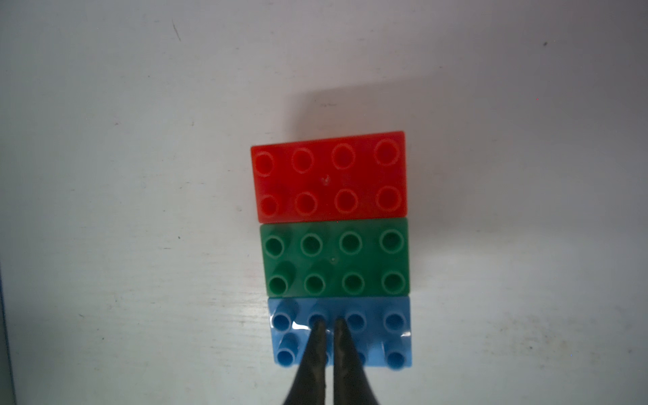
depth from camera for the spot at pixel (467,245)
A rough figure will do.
Roughly 13 cm

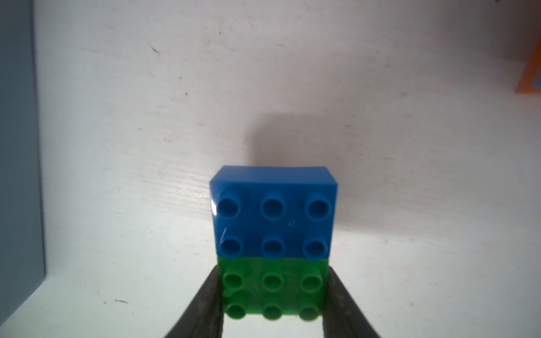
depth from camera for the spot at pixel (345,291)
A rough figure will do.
Roughly 7 cm

